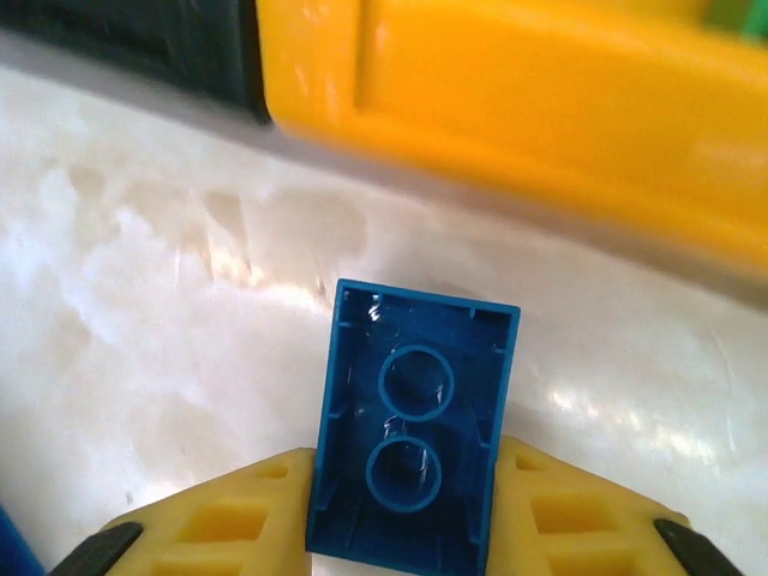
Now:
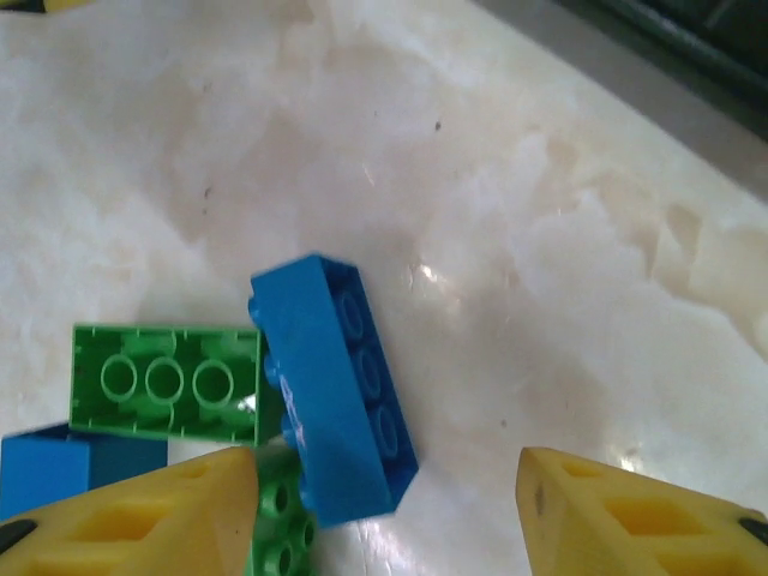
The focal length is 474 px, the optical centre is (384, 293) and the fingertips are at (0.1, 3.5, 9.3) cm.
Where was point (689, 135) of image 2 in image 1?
[198, 116]
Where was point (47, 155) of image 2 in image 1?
out of view
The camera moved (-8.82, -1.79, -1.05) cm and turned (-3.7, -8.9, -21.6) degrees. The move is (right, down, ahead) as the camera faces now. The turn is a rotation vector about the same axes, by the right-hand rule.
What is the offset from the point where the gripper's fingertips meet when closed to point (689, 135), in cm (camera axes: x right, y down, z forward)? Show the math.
In image 1: (198, 116)
Lens distortion: small
With the camera's turn undone = (198, 116) rotated by (3.7, 8.9, 21.6) degrees = (355, 45)
Shift in x = 355 − 689 = -334 px
Pixels from centre = 355 − 384 = -29 px
Depth = (focal length × move right − pixels from centre × move ahead) ÷ shift = (474 × (-8.82) − (-29) × (-1.05)) ÷ (-334) = (-4180.68 − 30.45) ÷ (-334) = -4211.13 ÷ (-334) = 12.6 cm
Right of the camera = (x − centre x) × depth ÷ focal length = (689 − 384) × 12.6 ÷ 474 = 8.1 cm
Down from the camera = (y − centre y) × depth ÷ focal length = (135 − 293) × 12.6 ÷ 474 = -4.2 cm
Offset = (right, down, depth) − fingertips = (8.1, -4.2, 12.6) − (0.1, 3.5, 9.3) = (8.0, -7.7, 3.3) cm
Would the fingertips close on that exact spot? no
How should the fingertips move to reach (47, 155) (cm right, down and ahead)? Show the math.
In image 1: out of view, so can't triangulate
Depth ≈ 17.7 cm
Right of the camera ≈ -12.8 cm
Down from the camera ≈ -5.2 cm
Offset = (right, down, depth) − fingertips = (-12.8, -5.2, 17.7) − (0.1, 3.5, 9.3) = (-12.9, -8.7, 8.4) cm
Would the fingertips close on that exact spot? no
